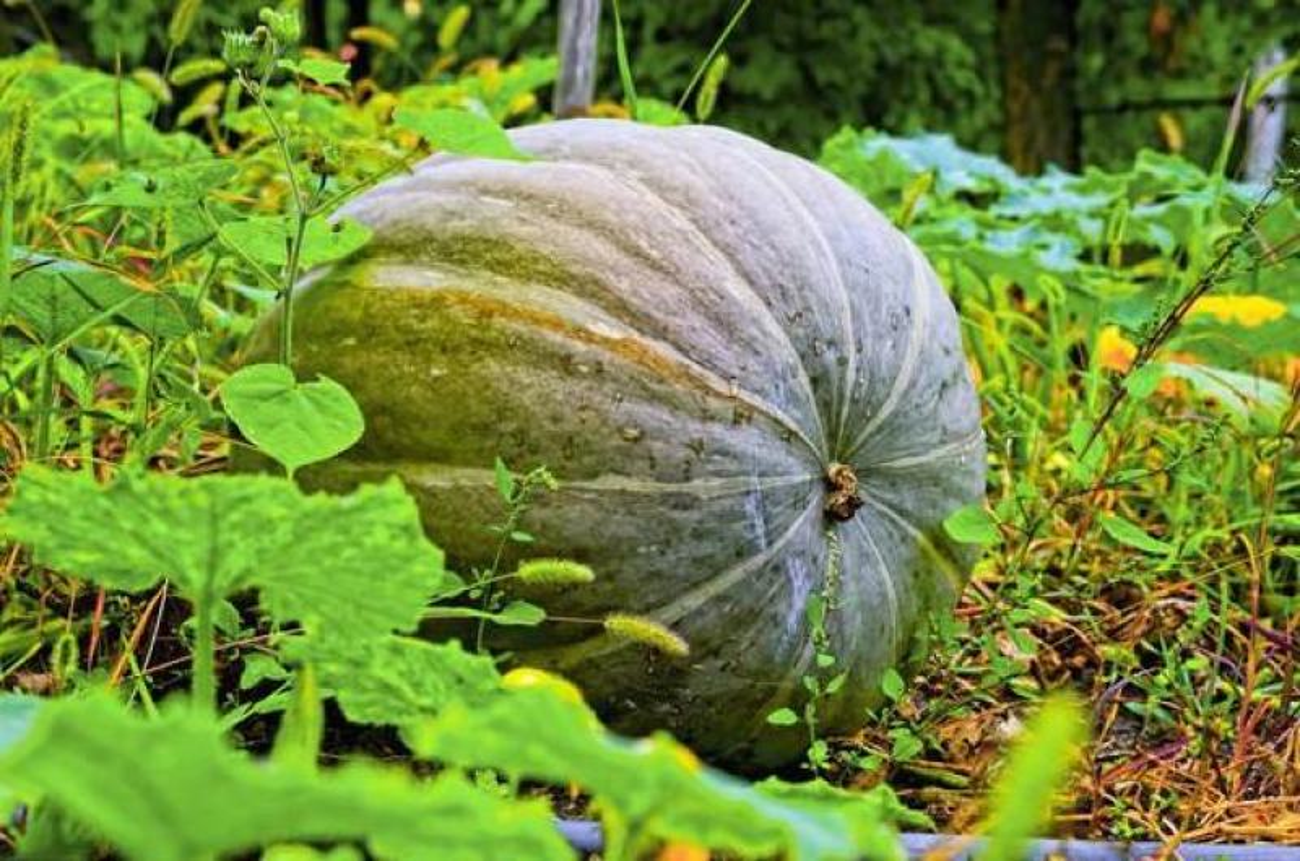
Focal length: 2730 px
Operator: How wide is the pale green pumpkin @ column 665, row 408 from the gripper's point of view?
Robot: 0.33 m
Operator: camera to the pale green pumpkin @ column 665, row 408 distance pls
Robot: 1.53 m
